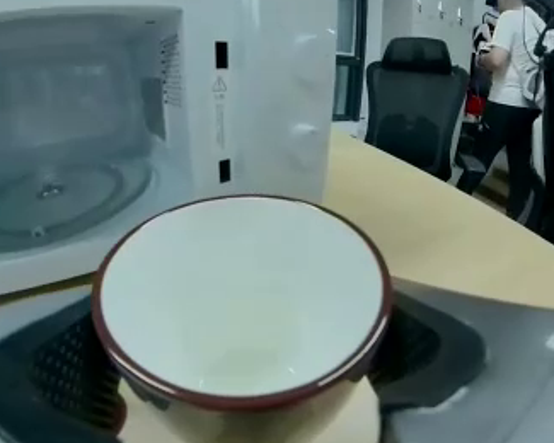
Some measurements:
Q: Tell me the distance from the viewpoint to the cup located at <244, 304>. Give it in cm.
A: approximately 7.9 cm
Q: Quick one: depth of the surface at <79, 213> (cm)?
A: approximately 19.9 cm
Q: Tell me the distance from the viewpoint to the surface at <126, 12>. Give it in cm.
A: approximately 11.9 cm
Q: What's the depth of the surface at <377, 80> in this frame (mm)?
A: approximately 1115 mm
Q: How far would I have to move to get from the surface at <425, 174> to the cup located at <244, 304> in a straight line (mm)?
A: approximately 502 mm
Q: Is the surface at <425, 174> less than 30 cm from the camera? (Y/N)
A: N
